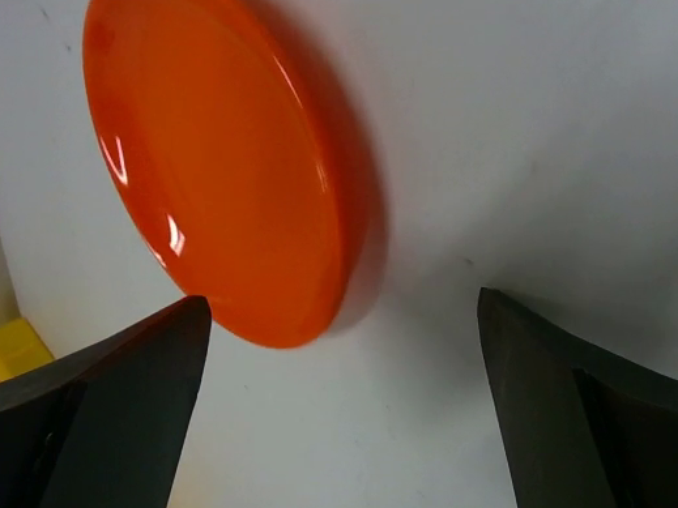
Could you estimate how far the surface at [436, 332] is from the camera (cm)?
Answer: 17.2 cm
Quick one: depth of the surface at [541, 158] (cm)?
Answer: 12.0 cm
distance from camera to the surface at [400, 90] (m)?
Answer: 0.138 m
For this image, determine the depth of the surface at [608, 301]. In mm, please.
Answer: 125 mm
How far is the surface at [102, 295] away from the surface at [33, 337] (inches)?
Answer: 15.0 in
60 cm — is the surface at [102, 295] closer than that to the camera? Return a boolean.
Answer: true
